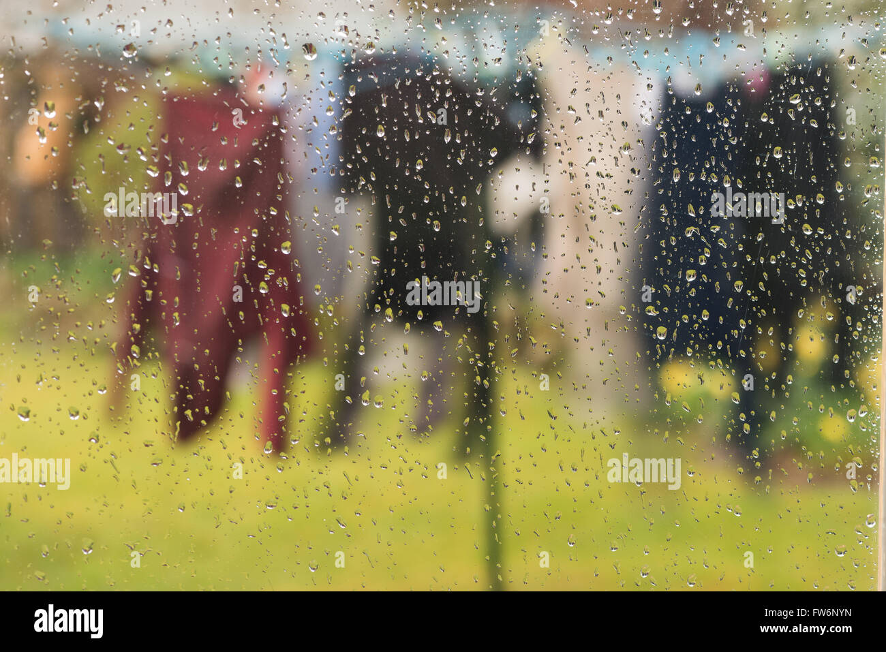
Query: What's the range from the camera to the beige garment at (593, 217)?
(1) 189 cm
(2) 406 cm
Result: 1
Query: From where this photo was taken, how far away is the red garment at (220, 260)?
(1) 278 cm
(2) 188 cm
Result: 2
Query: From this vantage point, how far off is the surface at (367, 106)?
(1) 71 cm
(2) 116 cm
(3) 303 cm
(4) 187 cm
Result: 4
